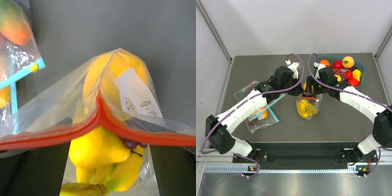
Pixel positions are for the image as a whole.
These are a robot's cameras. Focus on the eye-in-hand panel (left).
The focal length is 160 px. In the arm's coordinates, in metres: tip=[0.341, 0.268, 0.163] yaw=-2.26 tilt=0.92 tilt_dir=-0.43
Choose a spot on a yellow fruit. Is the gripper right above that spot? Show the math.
Yellow fruit: pixel (99, 150)
Spot straight below the gripper: (136, 110)
Error right in the image: about -0.031 m
Error up in the image: about -0.045 m
Image right, in the arm's axes = (cos(yaw), sin(yaw)) = (cos(-2.26), sin(-2.26)) = (-0.636, -0.772)
Image up, in the arm's axes = (-sin(yaw), cos(yaw)) = (0.772, -0.636)
Move = error right * image right + error up * image up = -0.031 * (-0.636, -0.772) + (-0.045) * (0.772, -0.636) = (-0.015, 0.053) m
Target = tip + move = (0.341, 0.268) + (-0.015, 0.053) = (0.326, 0.321) m
Length of the move = sqrt((-0.015)^2 + 0.053^2) = 0.055 m
Lined up (within 0.02 m)? 0.055 >= 0.02, so no
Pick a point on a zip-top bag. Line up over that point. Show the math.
Zip-top bag: pixel (60, 106)
Spot straight below the gripper: (136, 110)
Error right in the image: about -0.160 m
Error up in the image: about 0.005 m
Image right, in the arm's axes = (cos(yaw), sin(yaw)) = (cos(-2.26), sin(-2.26)) = (-0.636, -0.772)
Image up, in the arm's axes = (-sin(yaw), cos(yaw)) = (0.772, -0.636)
Move = error right * image right + error up * image up = -0.160 * (-0.636, -0.772) + 0.005 * (0.772, -0.636) = (0.106, 0.120) m
Target = tip + move = (0.341, 0.268) + (0.106, 0.120) = (0.447, 0.388) m
Length of the move = sqrt(0.106^2 + 0.120^2) = 0.160 m
Lined up before moving (within 0.02 m)? 0.160 >= 0.02, so no
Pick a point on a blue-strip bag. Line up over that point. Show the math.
Blue-strip bag: pixel (7, 61)
Spot straight below the gripper: (136, 110)
Error right in the image: about -0.222 m
Error up in the image: about 0.088 m
Image right, in the arm's axes = (cos(yaw), sin(yaw)) = (cos(-2.26), sin(-2.26)) = (-0.636, -0.772)
Image up, in the arm's axes = (-sin(yaw), cos(yaw)) = (0.772, -0.636)
Move = error right * image right + error up * image up = -0.222 * (-0.636, -0.772) + 0.088 * (0.772, -0.636) = (0.209, 0.115) m
Target = tip + move = (0.341, 0.268) + (0.209, 0.115) = (0.550, 0.383) m
Length of the move = sqrt(0.209^2 + 0.115^2) = 0.239 m
Lined up before moving (within 0.02 m)? 0.239 >= 0.02, so no
